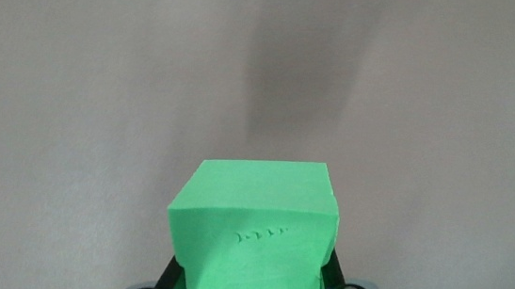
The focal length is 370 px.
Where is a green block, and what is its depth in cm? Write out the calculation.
Location: (253, 224)
Opposite edges: (176, 255), (329, 255)
Size in pixels = 329 − 176 = 153 px
Physical size ≈ 5.6 cm
Distance from the camera = focal length × physical size / size in pixels = 370 × 5.6 / 153 = 13.5 cm
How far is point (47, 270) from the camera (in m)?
0.272
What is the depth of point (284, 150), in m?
0.271
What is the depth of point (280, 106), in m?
0.258
